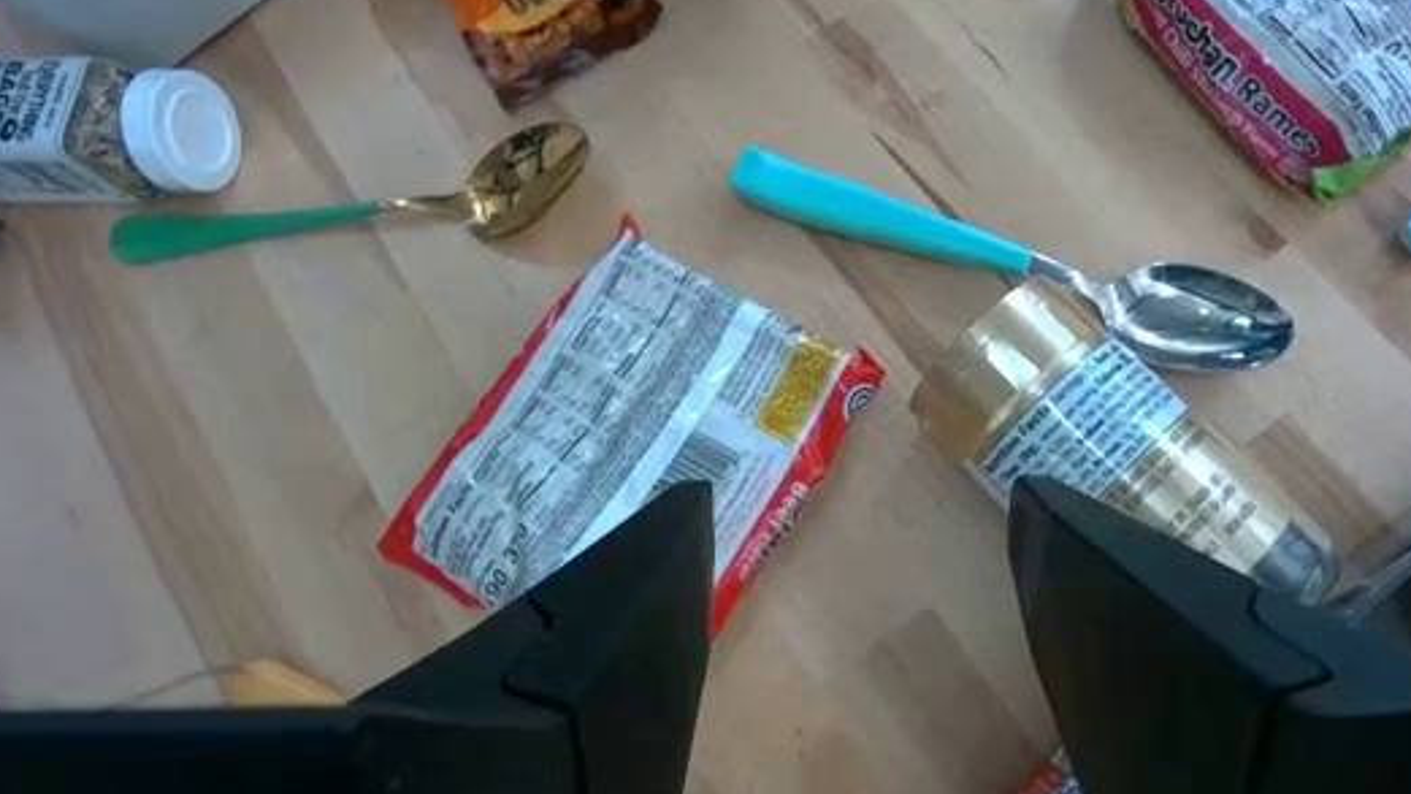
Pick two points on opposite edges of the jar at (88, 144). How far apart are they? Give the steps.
True span ≈ 5.3 cm
Edge pixels: (88, 58), (88, 201)
Span in pixels = 201 − 58 = 143 px
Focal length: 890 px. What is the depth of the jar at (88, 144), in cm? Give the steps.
Distance from the camera = focal length × true span / span in pixels = 890 × 5.3 / 143 = 33.0 cm
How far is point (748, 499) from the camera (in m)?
0.27
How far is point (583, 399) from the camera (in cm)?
28.2
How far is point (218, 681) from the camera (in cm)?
29.1
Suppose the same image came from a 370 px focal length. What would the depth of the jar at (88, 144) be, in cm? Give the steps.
Distance from the camera = focal length × true span / span in pixels = 370 × 5.3 / 143 = 13.7 cm
